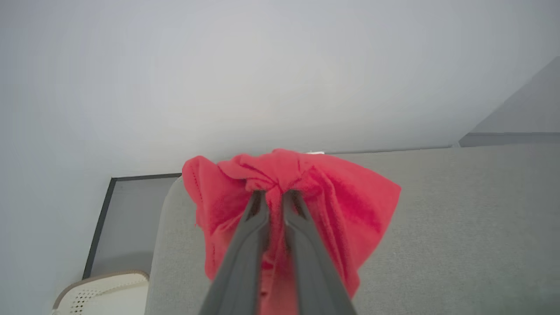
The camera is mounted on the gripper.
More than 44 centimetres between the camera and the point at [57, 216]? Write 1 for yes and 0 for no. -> 1
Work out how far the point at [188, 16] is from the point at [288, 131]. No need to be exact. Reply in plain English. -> From the point at [188, 16] to the point at [288, 131] it is 39 centimetres.
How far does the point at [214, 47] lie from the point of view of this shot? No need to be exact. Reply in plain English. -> From the look of it, the point at [214, 47] is 42 centimetres from the camera.
